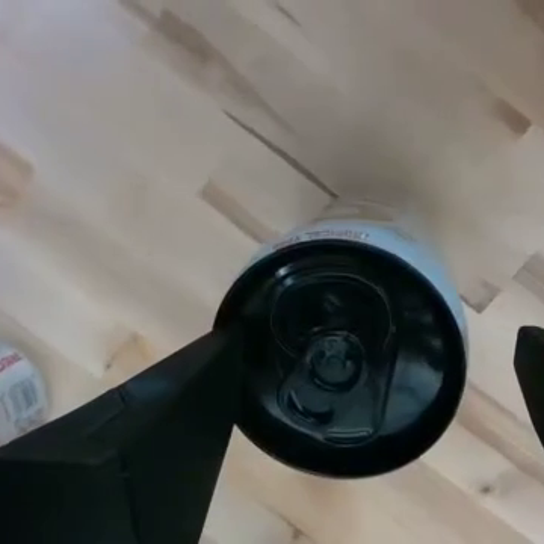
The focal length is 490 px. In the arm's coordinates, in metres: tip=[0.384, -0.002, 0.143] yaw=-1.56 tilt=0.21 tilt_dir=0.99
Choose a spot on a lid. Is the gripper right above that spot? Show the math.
Lid: at (352, 337)
Spot straight below the gripper: (393, 346)
Error right in the image: about -0.009 m
Error up in the image: about 0.002 m
Image right, in the arm's axes = (cos(yaw), sin(yaw)) = (cos(-1.56), sin(-1.56)) = (0.011, -1.000)
Image up, in the arm's axes = (-sin(yaw), cos(yaw)) = (1.000, 0.011)
Move = error right * image right + error up * image up = -0.009 * (0.011, -1.000) + 0.002 * (1.000, 0.011) = (0.002, 0.009) m
Target = tip + move = (0.384, -0.002) + (0.002, 0.009) = (0.386, 0.007) m
Length of the move = sqrt(0.002^2 + 0.009^2) = 0.009 m
Lined up (within 0.02 m)? 0.009 < 0.02, so yes
